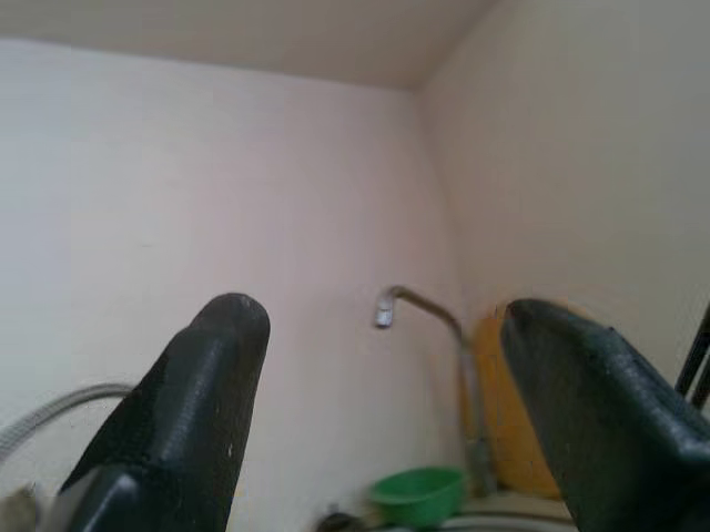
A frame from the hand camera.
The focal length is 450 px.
Is the distance from the camera to the spot at pixel 427,53 smaller than the distance from the camera to the spot at pixel 576,380? Answer in JSON.
Answer: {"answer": false}
How far away does the spot at pixel 465,297 sit from the point where this was shot? Give it in cm. Answer in JSON.
Answer: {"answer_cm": 90.8}
Given 30 centimetres, is the spot at pixel 494,195 nearer the camera than that? Answer in JSON.
Answer: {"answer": false}
Say the depth of the spot at pixel 442,279. Give it in cm. Answer in JSON.
Answer: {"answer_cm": 90.4}
Give the depth of the spot at pixel 457,57 relative to the camera. Give it in cm. Answer in JSON.
Answer: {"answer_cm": 89.4}
